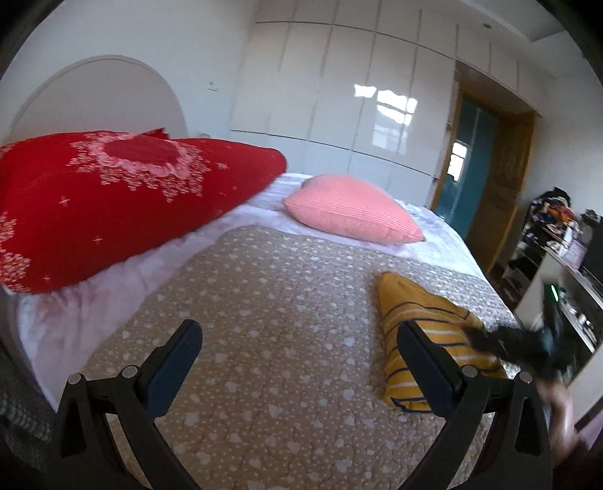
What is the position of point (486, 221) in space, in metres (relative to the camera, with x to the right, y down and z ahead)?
(2.436, -0.416, 2.273)

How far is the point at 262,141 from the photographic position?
203.8 centimetres

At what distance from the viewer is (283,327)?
34.8 cm

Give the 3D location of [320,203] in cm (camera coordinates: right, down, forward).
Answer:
(5.6, -13.7, 63.0)

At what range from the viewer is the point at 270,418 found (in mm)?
211

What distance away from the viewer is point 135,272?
368mm

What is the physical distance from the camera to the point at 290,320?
365mm

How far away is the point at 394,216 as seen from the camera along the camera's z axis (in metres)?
0.622

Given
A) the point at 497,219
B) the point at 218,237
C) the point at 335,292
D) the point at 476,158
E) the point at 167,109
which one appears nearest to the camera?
the point at 335,292

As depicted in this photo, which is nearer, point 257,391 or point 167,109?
point 257,391

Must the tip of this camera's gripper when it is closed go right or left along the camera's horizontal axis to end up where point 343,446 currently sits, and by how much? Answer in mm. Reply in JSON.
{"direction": "right", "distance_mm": 50}

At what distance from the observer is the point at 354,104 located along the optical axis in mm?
1747

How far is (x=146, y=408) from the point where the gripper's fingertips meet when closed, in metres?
0.096

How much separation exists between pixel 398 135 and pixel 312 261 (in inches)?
74.96

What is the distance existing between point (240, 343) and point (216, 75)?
6.867ft

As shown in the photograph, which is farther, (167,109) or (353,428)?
(167,109)

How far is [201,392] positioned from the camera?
0.713ft

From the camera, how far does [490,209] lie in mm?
2194

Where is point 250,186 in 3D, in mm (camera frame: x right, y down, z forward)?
(-173, -232, 767)

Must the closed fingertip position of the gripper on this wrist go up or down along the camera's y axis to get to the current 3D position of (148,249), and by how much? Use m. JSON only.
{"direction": "up", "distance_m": 0.043}

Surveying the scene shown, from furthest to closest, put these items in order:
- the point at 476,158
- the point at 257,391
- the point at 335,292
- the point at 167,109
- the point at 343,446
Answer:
1. the point at 476,158
2. the point at 167,109
3. the point at 335,292
4. the point at 257,391
5. the point at 343,446

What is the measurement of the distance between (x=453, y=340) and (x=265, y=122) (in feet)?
7.316

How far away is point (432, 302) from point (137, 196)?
1.910ft

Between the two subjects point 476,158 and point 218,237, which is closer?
point 218,237

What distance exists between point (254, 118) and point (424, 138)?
164.8 cm

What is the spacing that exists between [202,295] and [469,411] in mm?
392

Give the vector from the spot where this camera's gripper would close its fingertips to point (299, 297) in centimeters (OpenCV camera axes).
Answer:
(0.0, 4.7, 29.1)
